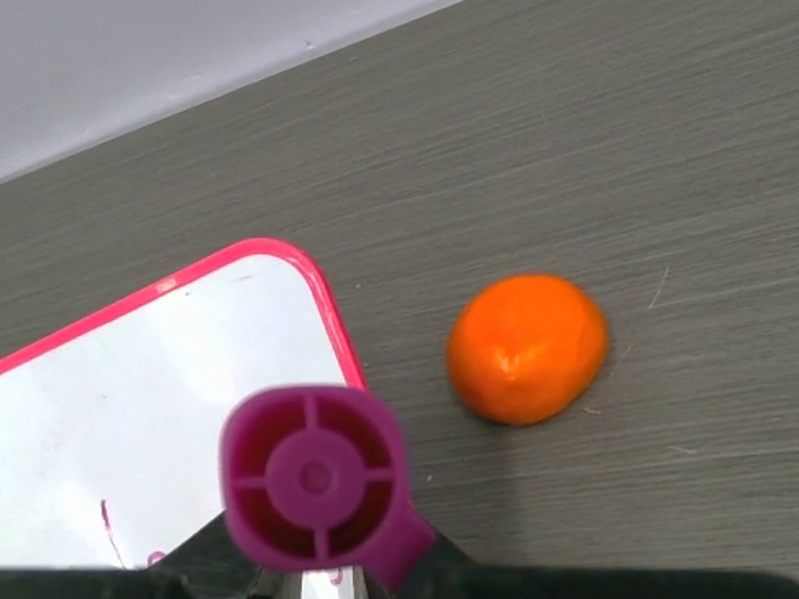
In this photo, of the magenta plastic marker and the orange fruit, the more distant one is the orange fruit.
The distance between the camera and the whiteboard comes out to 267 mm.
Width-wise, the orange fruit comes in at 81 mm.
